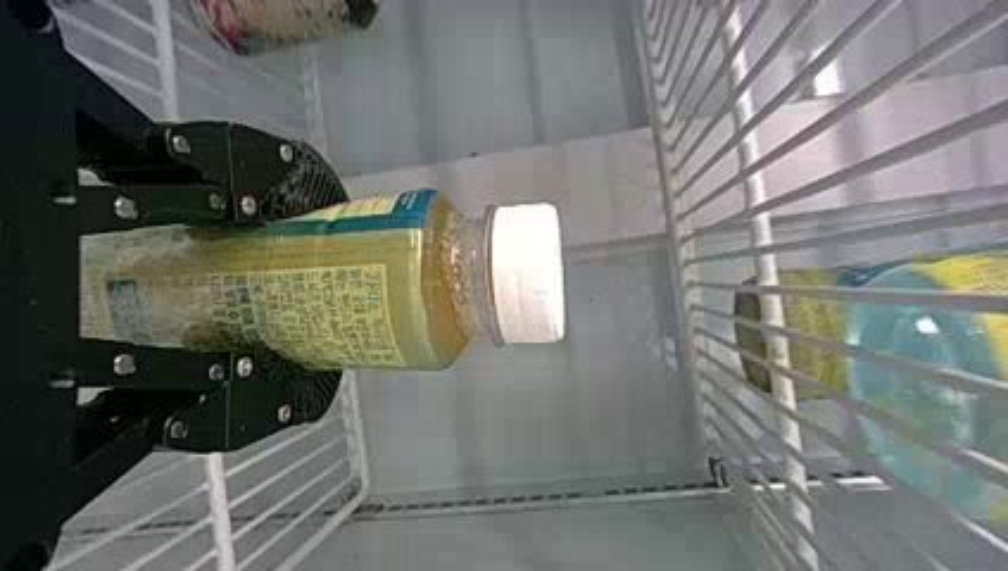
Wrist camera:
Q: To carry something from the white cap at (526, 255) over to the bottle at (364, 284), which direction in the camera image does the arm travel, right or left?
A: left
Q: An instruction says 'move ___ from the bottle at (364, 284) to reach the white cap at (526, 255)' in the camera's view. Which word would make it wrong, left or right?
A: left
